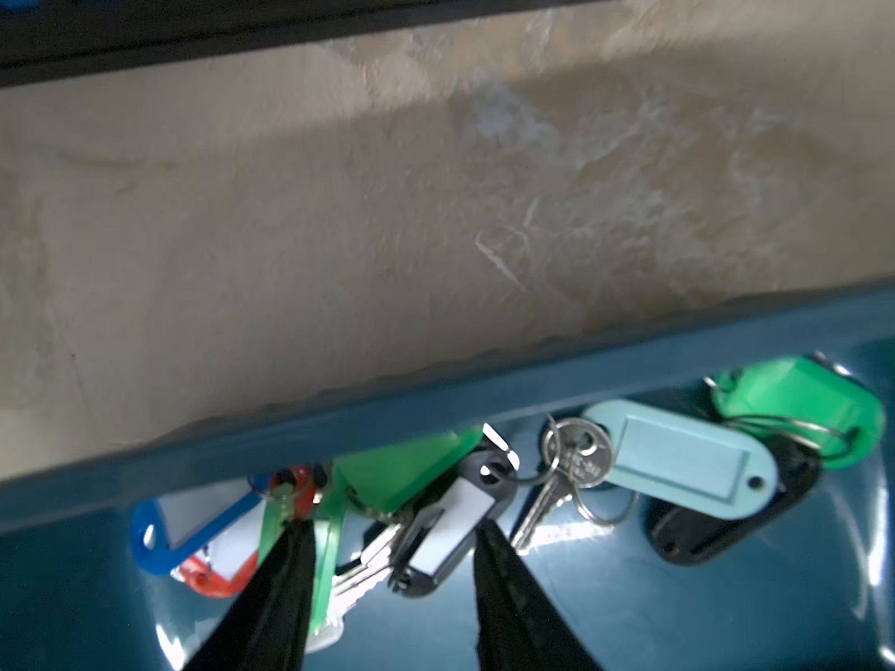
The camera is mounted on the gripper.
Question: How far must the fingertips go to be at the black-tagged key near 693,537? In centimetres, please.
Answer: ~8.4 centimetres

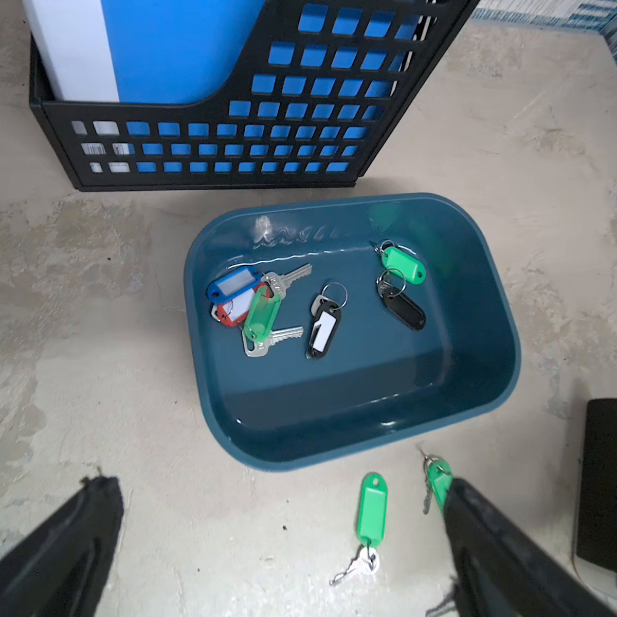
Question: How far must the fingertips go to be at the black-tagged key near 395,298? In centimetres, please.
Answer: ~25.4 centimetres

